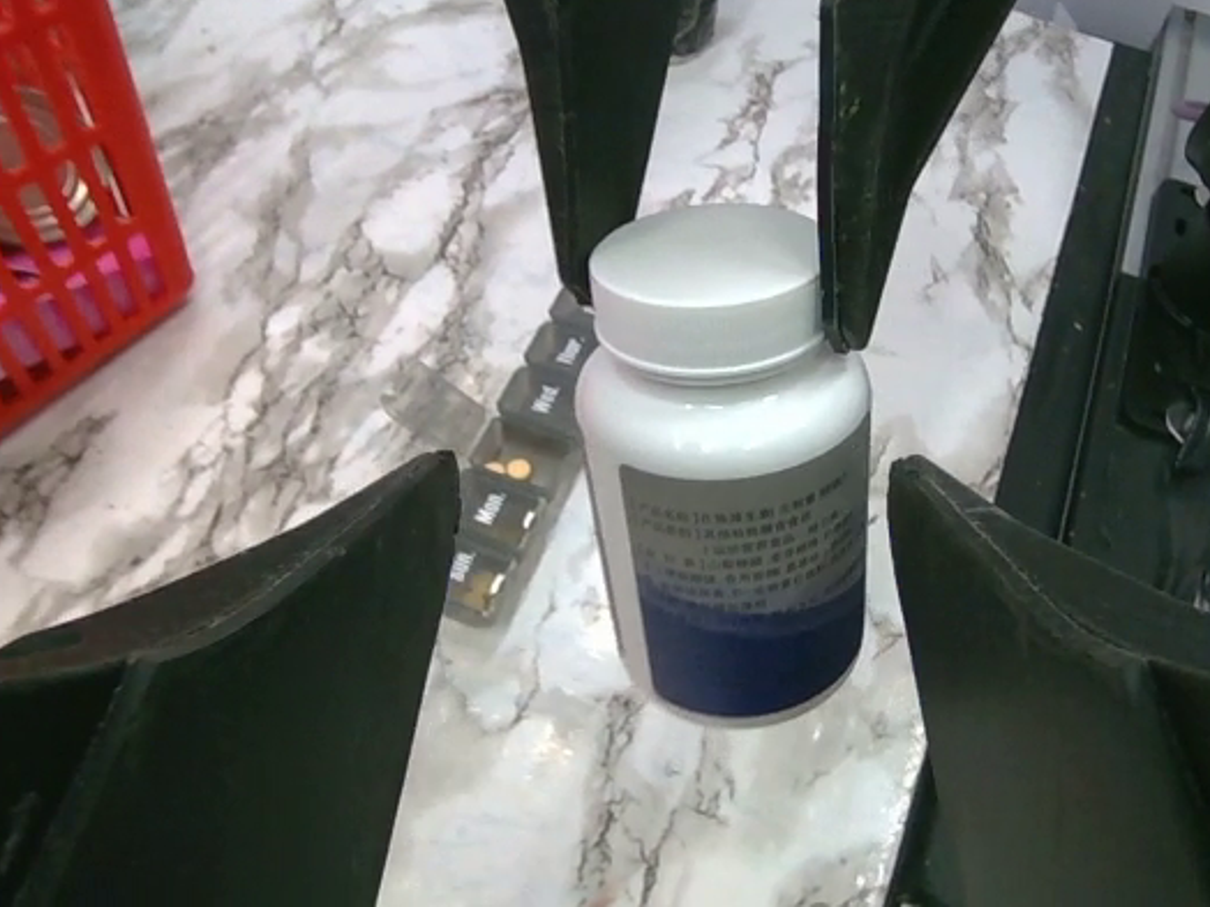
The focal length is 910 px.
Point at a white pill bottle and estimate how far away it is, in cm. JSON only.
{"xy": [721, 416], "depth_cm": 13.6}
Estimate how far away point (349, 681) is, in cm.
10.6
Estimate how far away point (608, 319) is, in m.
0.137
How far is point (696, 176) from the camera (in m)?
0.528
